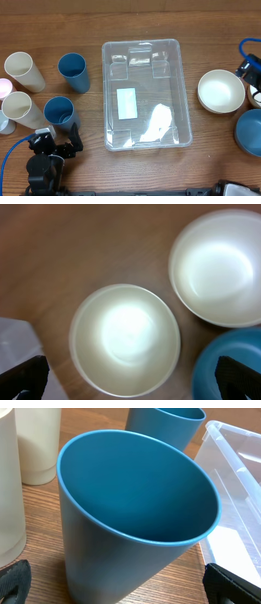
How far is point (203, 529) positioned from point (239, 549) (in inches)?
6.43

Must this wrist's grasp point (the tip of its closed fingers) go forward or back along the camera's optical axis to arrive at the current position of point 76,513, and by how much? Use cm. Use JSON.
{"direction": "back", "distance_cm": 2.0}

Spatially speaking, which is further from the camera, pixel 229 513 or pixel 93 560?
pixel 229 513

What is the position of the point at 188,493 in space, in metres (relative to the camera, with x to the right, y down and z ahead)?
(0.039, -0.009, 0.124)

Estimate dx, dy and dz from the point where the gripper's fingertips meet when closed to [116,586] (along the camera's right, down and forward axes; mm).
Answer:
(-1, 17, 16)

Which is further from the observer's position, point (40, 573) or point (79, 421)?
point (79, 421)

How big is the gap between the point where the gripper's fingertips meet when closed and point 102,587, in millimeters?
33

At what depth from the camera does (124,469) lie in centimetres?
14.1

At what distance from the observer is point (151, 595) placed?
0.223 m

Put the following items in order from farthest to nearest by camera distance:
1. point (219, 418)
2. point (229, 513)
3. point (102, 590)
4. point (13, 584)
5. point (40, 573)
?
point (219, 418) → point (229, 513) → point (40, 573) → point (102, 590) → point (13, 584)

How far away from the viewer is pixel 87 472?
0.125m

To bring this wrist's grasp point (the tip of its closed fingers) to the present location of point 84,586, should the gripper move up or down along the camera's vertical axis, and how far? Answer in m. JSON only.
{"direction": "down", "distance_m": 0.026}

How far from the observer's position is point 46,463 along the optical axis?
260mm

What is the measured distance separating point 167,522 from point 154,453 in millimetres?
54

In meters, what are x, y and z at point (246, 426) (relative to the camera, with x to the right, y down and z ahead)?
(0.348, -0.238, 0.552)

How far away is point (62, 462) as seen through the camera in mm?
89

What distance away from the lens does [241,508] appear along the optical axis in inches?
8.88

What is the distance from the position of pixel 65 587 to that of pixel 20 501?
0.109 metres

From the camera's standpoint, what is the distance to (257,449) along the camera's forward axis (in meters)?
0.359

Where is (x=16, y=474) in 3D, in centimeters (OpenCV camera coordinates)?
(-9.3, -2.6, 13.7)

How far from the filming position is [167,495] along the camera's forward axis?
0.456 feet

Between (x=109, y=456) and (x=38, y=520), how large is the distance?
0.172 m

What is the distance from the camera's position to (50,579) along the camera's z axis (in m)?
0.198

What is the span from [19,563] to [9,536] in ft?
0.330

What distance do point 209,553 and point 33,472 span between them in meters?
0.294

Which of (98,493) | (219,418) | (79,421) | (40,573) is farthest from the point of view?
(219,418)

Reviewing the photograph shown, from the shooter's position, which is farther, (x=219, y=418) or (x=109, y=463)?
(x=219, y=418)
